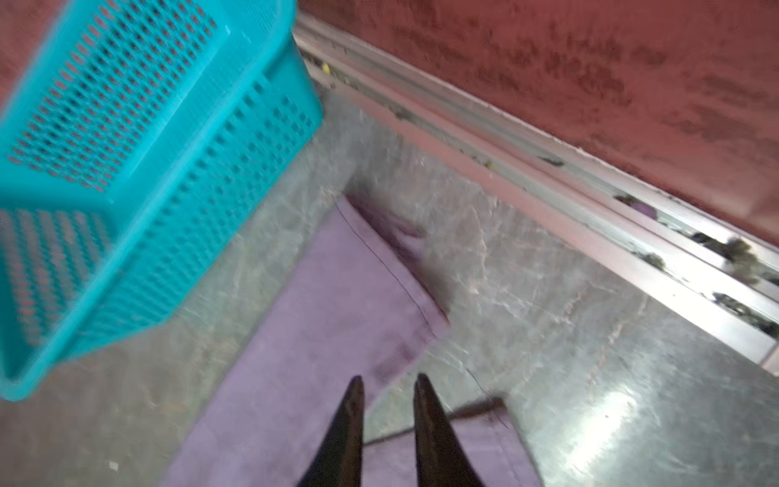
Q: Measure how far the teal basket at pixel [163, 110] is from the gripper's fingertips. (Unit: centimeters)
A: 41.9
